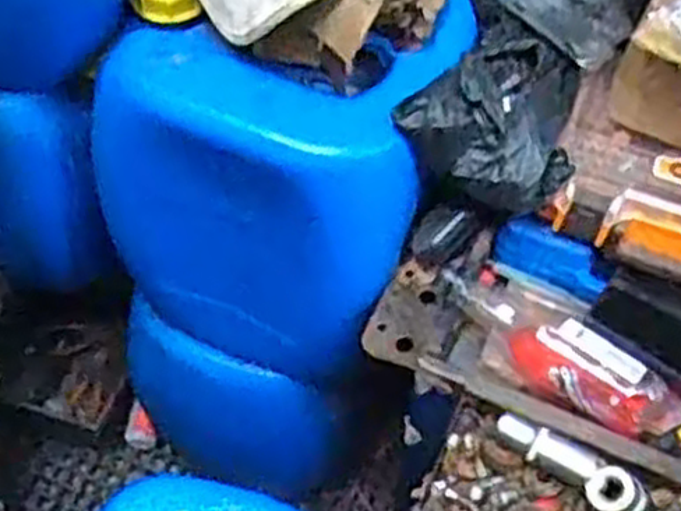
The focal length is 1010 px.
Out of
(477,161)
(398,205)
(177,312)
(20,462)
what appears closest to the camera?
(477,161)

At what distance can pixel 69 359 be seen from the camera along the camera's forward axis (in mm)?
1499

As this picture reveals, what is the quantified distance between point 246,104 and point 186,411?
573mm

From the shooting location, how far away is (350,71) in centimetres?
85.6

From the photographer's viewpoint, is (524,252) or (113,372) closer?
(524,252)

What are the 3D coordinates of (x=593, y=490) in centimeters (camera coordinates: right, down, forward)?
(19.1, 17.7, 77.3)

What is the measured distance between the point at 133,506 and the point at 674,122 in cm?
65.2

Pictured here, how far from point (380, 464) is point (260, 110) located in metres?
0.74

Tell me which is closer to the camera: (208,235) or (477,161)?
(477,161)

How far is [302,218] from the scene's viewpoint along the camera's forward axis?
0.89 meters

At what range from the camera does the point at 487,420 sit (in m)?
0.83

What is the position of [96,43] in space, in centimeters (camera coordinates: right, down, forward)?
(-21.6, -18.8, 88.7)

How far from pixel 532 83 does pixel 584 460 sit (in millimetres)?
304

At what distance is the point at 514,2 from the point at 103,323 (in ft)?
2.81

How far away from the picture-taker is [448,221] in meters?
0.90

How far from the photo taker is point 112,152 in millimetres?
900

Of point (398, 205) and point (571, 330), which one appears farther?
point (398, 205)

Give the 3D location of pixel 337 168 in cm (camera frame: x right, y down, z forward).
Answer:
(-0.3, -7.2, 83.3)

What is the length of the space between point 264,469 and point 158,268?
36.7 centimetres

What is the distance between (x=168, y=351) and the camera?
1177 millimetres

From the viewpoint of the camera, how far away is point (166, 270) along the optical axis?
1.03 metres

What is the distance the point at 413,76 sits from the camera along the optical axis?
2.765ft

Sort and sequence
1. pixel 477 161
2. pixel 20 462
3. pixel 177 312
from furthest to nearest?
pixel 20 462
pixel 177 312
pixel 477 161
